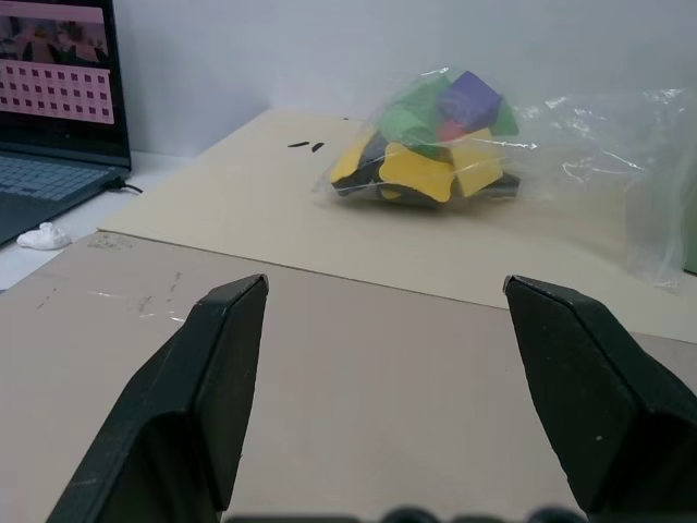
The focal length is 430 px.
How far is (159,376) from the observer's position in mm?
65

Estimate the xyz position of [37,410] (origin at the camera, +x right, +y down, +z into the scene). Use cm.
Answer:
(-14.5, 6.9, 19.8)

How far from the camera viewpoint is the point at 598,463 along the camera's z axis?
0.068 metres

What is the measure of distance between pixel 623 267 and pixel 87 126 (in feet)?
2.231

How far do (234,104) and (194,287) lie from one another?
17.17 inches

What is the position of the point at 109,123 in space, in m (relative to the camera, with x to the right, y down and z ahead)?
(-0.338, -0.196, 0.600)

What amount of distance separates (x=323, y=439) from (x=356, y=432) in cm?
1.6

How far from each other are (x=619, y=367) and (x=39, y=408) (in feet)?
0.770

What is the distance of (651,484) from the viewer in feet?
0.206

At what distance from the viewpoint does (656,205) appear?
15.06 inches

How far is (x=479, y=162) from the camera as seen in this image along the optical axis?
0.379 m

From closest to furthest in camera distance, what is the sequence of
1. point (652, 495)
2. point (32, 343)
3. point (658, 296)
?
point (652, 495) → point (32, 343) → point (658, 296)

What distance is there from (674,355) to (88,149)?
28.10 inches

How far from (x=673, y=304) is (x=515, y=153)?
0.180m

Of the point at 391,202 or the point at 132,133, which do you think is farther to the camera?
the point at 132,133

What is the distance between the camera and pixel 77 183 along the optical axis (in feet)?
1.841

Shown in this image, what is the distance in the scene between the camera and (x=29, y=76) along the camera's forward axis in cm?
60.3

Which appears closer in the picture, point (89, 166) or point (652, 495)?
point (652, 495)

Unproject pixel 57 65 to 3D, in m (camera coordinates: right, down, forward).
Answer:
(-0.406, -0.274, 0.591)

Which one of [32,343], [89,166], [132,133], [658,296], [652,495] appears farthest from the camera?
[132,133]

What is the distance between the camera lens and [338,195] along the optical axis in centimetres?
39.3

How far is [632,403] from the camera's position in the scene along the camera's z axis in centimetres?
6.1

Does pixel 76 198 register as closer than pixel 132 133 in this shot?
Yes
